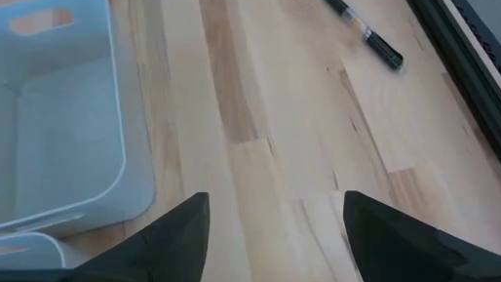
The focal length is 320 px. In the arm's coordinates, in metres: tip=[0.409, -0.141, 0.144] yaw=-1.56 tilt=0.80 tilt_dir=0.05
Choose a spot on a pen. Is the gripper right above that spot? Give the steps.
Pen: at (366, 30)
Going straight down, the gripper lands at: (268, 256)
Gap right in the image ≈ 0.108 m
Gap up in the image ≈ 0.225 m
Image right, in the arm's axes = (cos(yaw), sin(yaw)) = (cos(-1.56), sin(-1.56)) = (0.011, -1.000)
Image up, in the arm's axes = (-sin(yaw), cos(yaw)) = (1.000, 0.011)
Move = gap right · image right + gap up · image up = 0.108 · (0.011, -1.000) + 0.225 · (1.000, 0.011) = (0.226, -0.106) m
New position = tip + move = (0.409, -0.141) + (0.226, -0.106) = (0.635, -0.247) m
Distance to move = √(0.226² + (-0.106)²) = 0.250 m
Lined up (within 0.02 m)? 0.250 ≥ 0.02, so no
